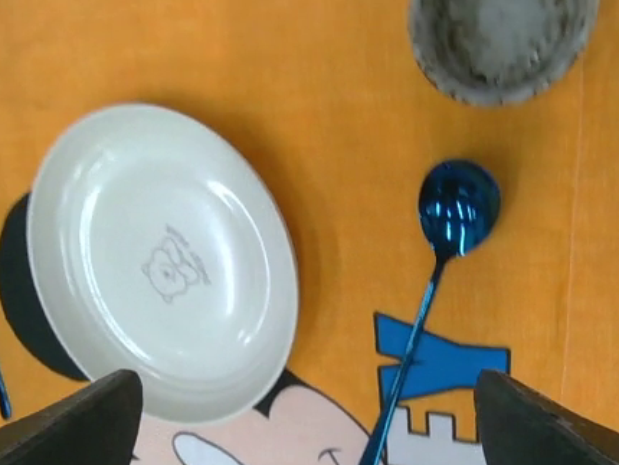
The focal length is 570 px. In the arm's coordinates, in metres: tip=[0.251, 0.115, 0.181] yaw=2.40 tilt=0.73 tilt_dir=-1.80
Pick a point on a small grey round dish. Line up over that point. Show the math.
Small grey round dish: at (503, 20)
Where the gripper would land: (435, 270)
Error right in the image: about 0.025 m
Error up in the image: about 0.116 m
Image right, in the arm's axes = (cos(yaw), sin(yaw)) = (cos(2.40), sin(2.40)) = (-0.737, 0.675)
Image up, in the arm's axes = (-sin(yaw), cos(yaw)) = (-0.675, -0.737)
Move = error right * image right + error up * image up = 0.025 * (-0.737, 0.675) + 0.116 * (-0.675, -0.737) = (-0.097, -0.069) m
New position = tip + move = (0.251, 0.115) + (-0.097, -0.069) = (0.154, 0.046) m
Distance to move = sqrt((-0.097)^2 + (-0.069)^2) = 0.119 m
Lined up to begin with (within 0.02 m)? 0.119 >= 0.02, so no
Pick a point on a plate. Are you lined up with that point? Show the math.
Plate: at (163, 261)
Where the gripper would land: (435, 270)
Error right in the image: about -0.173 m
Error up in the image: about -0.009 m
Image right, in the arm's axes = (cos(yaw), sin(yaw)) = (cos(2.40), sin(2.40)) = (-0.737, 0.675)
Image up, in the arm's axes = (-sin(yaw), cos(yaw)) = (-0.675, -0.737)
Move = error right * image right + error up * image up = -0.173 * (-0.737, 0.675) + (-0.009) * (-0.675, -0.737) = (0.134, -0.110) m
New position = tip + move = (0.251, 0.115) + (0.134, -0.110) = (0.385, 0.005) m
Distance to move = sqrt(0.134^2 + (-0.110)^2) = 0.173 m
Lined up (within 0.02 m)? 0.173 >= 0.02, so no
